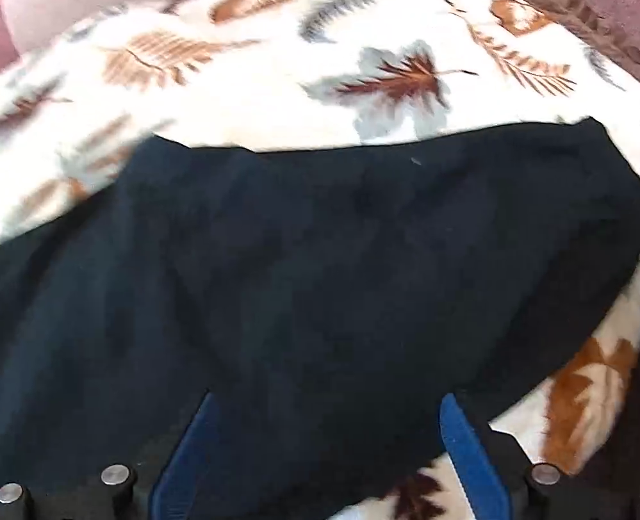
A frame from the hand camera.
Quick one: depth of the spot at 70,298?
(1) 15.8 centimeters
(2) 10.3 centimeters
1
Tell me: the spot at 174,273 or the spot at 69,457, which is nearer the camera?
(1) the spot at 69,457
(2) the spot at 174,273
1
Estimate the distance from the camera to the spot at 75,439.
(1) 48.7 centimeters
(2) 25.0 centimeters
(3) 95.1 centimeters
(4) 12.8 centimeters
4
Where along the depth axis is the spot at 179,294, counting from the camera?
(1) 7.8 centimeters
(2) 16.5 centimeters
2
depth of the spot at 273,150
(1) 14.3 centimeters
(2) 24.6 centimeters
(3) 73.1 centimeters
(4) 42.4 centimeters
2
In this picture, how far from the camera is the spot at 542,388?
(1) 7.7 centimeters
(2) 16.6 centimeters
2
